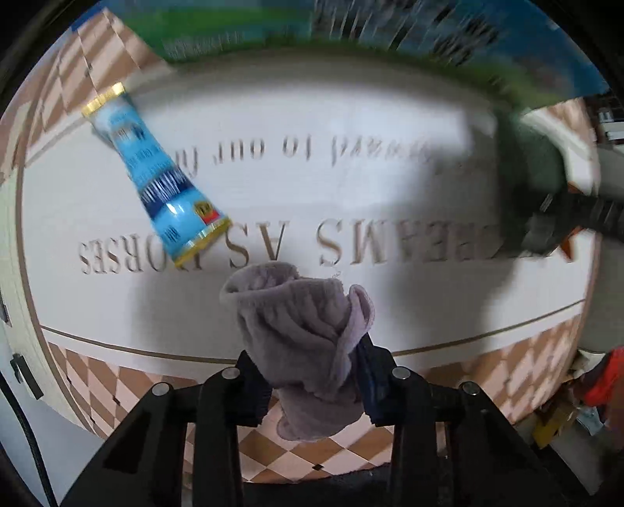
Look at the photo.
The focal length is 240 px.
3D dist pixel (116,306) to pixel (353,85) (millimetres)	250
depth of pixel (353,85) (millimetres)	128
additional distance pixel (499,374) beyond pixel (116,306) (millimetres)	42
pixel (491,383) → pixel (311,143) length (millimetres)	298
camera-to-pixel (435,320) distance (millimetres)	165
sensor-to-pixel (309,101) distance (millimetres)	129
